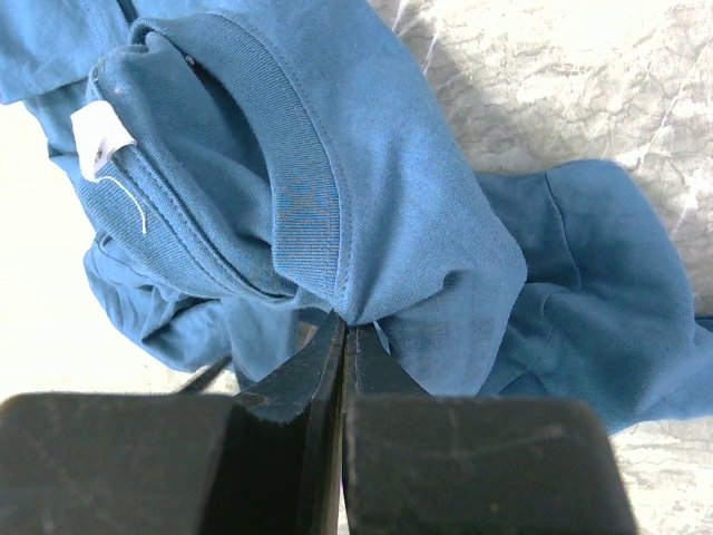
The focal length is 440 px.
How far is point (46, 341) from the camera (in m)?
0.403
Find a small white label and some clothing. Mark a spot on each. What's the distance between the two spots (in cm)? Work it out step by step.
Small white label: at (100, 133), depth ≈ 12.4 cm
Clothing: at (298, 177), depth ≈ 13.5 cm
Difference in the image plane ≈ 5.6 cm
Depth difference = 13.5 − 12.4 = 1.1 cm
Distance = √(difference in the image plane² + depth difference²) = √(5.6² + 1.1²) = 5.7 cm
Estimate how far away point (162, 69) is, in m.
0.134
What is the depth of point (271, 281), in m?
0.142
